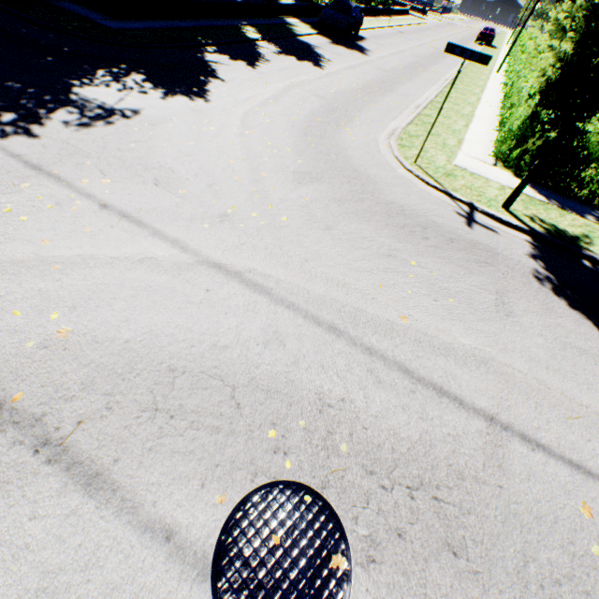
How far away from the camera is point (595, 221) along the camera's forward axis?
8047 millimetres

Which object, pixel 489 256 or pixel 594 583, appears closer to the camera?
pixel 594 583

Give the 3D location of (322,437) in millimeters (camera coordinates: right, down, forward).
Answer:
(241, 1450, 3146)

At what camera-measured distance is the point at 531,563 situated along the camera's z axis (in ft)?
9.12

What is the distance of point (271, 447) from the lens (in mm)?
2984

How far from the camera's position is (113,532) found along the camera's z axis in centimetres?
237

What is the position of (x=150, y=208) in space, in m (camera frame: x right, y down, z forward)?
(-2.50, -1.53, 5.01)

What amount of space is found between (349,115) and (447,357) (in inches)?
364

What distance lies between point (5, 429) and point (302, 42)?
21166mm

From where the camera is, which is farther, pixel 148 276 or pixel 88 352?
pixel 148 276

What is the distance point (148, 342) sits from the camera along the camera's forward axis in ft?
11.3

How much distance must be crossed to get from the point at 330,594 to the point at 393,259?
451 centimetres

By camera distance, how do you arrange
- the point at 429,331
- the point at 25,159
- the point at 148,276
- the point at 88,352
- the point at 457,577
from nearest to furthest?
the point at 457,577 < the point at 88,352 < the point at 148,276 < the point at 429,331 < the point at 25,159

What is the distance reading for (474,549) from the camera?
2.78 metres

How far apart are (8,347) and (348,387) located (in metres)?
3.69

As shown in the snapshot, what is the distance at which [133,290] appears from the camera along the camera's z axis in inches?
153

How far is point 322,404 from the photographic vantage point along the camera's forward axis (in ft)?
11.1

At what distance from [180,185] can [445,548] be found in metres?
6.34

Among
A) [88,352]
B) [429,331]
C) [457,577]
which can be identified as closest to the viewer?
[457,577]

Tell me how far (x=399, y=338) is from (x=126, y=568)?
365cm

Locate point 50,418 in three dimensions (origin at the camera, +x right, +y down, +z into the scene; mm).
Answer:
(-2316, 1108, 2781)

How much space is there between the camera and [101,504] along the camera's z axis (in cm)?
246

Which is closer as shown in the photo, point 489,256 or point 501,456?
point 501,456
